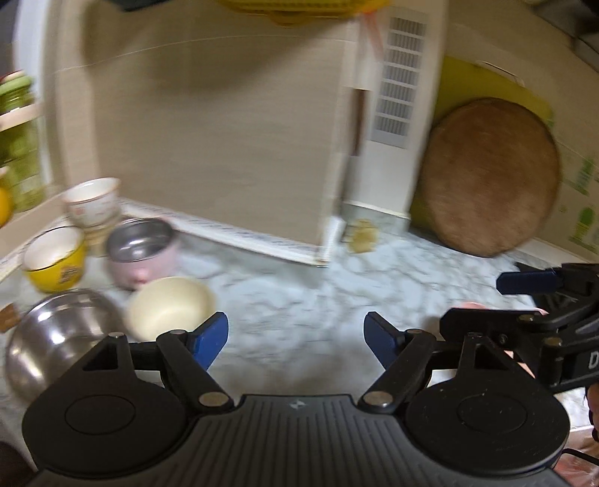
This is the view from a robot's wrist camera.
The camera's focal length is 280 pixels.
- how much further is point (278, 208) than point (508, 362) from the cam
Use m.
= 0.336
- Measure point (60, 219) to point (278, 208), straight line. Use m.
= 0.442
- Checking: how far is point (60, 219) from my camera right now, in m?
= 0.405
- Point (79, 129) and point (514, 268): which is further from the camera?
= point (514, 268)
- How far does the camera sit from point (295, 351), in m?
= 0.343
